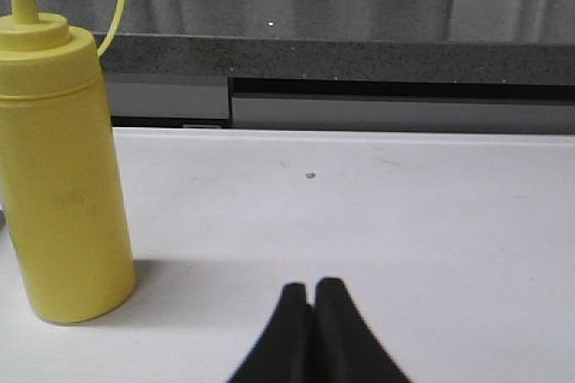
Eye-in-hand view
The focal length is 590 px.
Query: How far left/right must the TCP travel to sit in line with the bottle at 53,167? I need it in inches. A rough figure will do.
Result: left 5 in
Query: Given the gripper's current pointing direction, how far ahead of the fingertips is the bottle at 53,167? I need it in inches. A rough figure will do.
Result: about 7 in
